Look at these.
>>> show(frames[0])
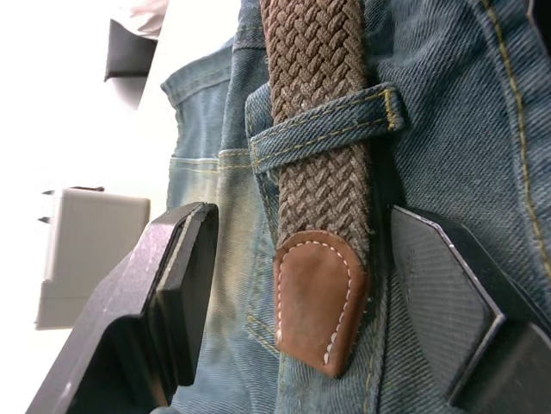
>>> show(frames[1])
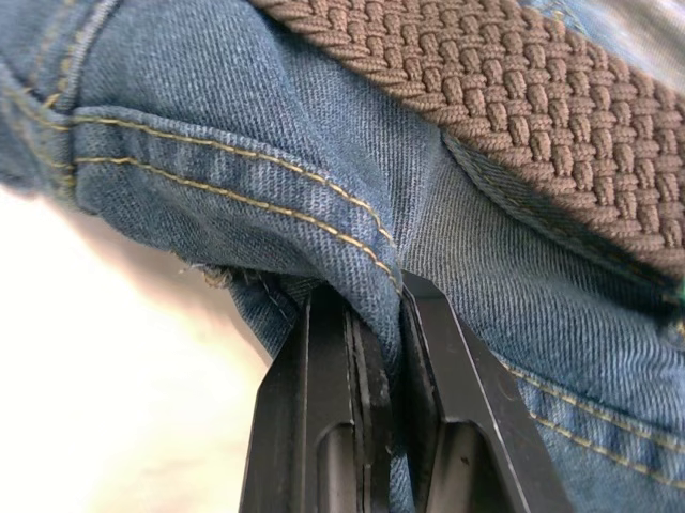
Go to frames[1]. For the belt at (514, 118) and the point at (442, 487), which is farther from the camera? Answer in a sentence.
Measured from the camera, the farther of the belt at (514, 118) and the point at (442, 487) is the belt at (514, 118).

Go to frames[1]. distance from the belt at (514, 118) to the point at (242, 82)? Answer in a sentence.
Between the belt at (514, 118) and the point at (242, 82), the distance is 5.7 cm.

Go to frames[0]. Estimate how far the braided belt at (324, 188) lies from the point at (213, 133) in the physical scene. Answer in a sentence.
A string stretched from the point at (213, 133) to the braided belt at (324, 188) would measure 10.8 cm.

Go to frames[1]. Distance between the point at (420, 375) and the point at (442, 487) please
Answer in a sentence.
The 3D distance between the point at (420, 375) and the point at (442, 487) comes to 1.8 cm.

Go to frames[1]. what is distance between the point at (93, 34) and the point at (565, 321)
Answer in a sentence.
From the point at (93, 34) to the point at (565, 321) it is 11.3 cm.

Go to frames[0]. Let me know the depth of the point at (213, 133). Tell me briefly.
The point at (213, 133) sits 19.0 cm from the camera.

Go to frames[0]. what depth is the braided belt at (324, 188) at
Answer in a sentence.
In camera coordinates, the braided belt at (324, 188) has a depth of 10.0 cm.

